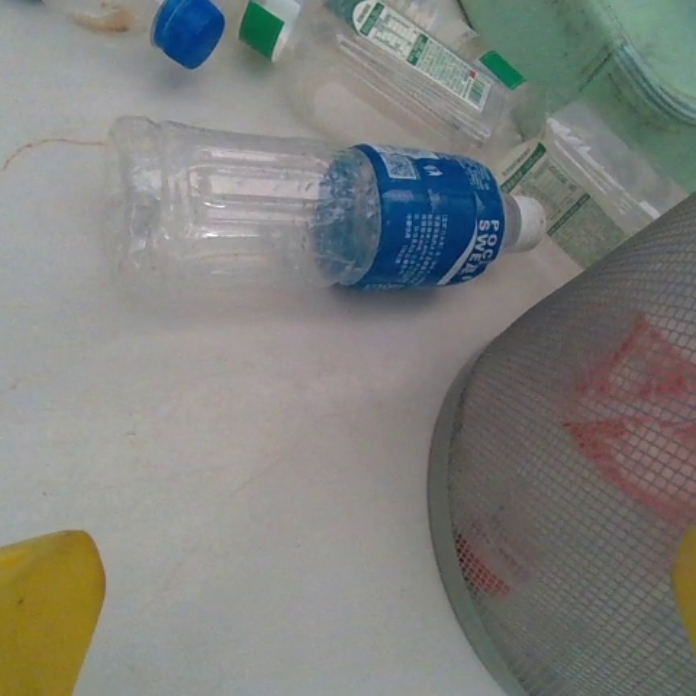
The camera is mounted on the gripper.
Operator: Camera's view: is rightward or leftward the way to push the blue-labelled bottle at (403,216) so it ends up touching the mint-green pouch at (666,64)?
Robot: rightward
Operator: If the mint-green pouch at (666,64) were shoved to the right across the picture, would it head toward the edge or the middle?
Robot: the edge
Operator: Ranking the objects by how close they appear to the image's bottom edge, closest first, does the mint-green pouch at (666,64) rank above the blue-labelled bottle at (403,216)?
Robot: no
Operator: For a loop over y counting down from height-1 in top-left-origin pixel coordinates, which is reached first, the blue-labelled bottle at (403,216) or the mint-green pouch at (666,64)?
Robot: the blue-labelled bottle
